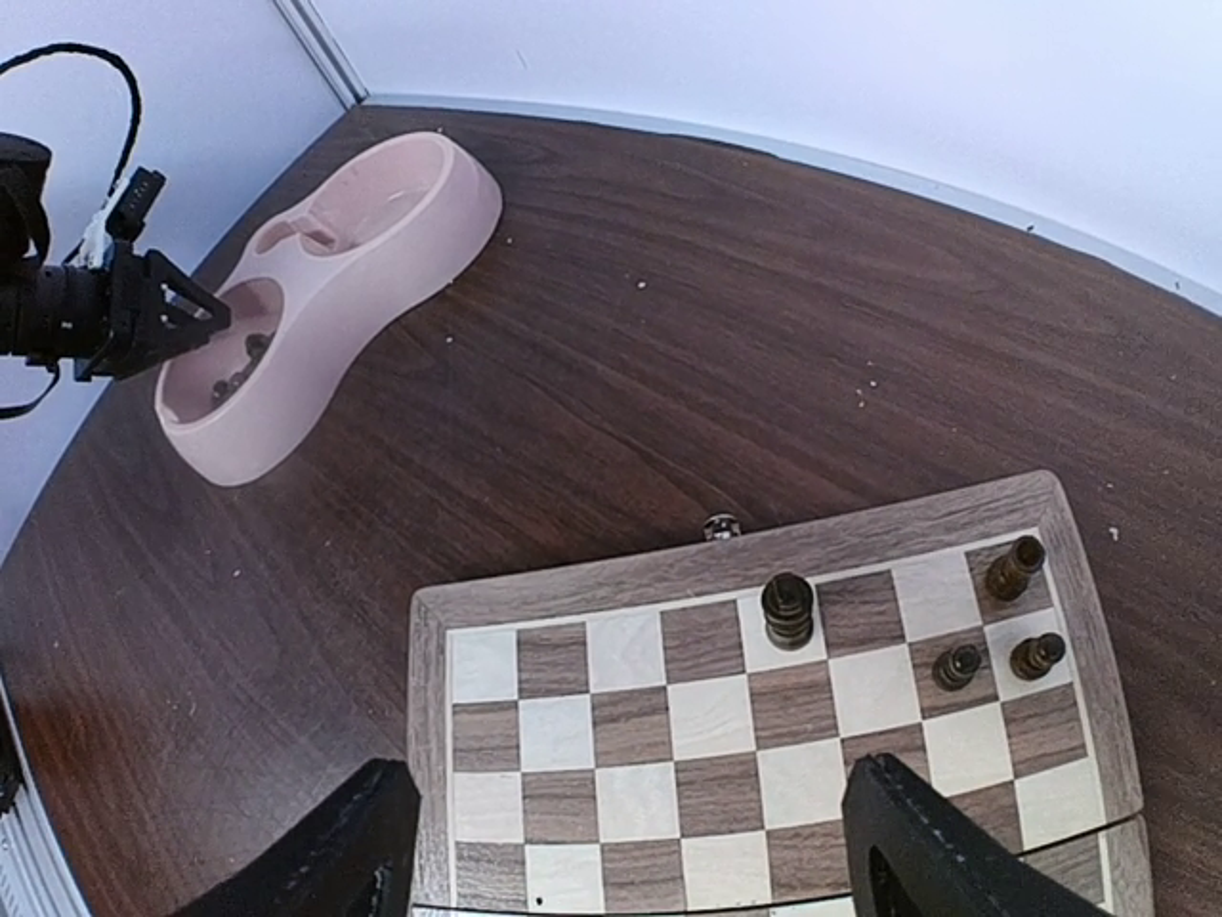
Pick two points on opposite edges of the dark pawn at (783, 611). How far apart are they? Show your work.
True span ≈ 1.5 cm
Edge pixels: (764, 611), (812, 611)
Apparent span = 812 - 764 = 48 px
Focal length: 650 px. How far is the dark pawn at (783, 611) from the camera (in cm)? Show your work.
Distance = focal length × true span / apparent span = 650 × 1.5 / 48 = 20.3 cm
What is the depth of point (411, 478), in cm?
34.6
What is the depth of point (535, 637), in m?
0.258
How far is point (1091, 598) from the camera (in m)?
0.200
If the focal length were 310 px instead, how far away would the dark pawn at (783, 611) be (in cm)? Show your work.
Distance = focal length × true span / apparent span = 310 × 1.5 / 48 = 9.7 cm
